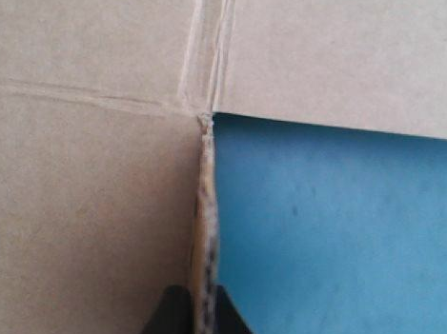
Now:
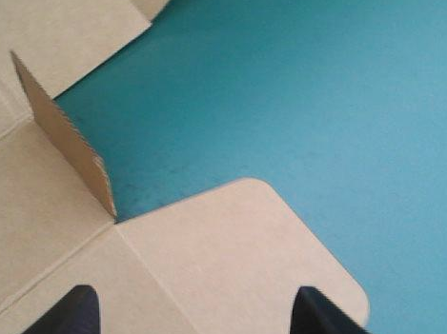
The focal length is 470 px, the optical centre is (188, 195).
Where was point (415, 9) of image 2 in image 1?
out of view
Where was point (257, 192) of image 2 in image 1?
out of view
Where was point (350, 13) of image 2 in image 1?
out of view
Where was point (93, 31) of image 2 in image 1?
out of view
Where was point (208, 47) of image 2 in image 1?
out of view
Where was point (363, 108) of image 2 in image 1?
out of view
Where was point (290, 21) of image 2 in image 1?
out of view
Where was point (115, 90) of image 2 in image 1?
out of view
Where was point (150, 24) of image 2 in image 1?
out of view
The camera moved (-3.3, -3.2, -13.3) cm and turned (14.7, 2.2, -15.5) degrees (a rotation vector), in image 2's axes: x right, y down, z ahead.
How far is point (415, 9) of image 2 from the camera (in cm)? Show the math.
Match in image 1: out of view, so can't triangulate
Estimated depth ≈ 34.4 cm
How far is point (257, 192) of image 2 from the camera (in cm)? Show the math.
Match in image 1: out of view, so can't triangulate
Estimated depth ≈ 31.9 cm
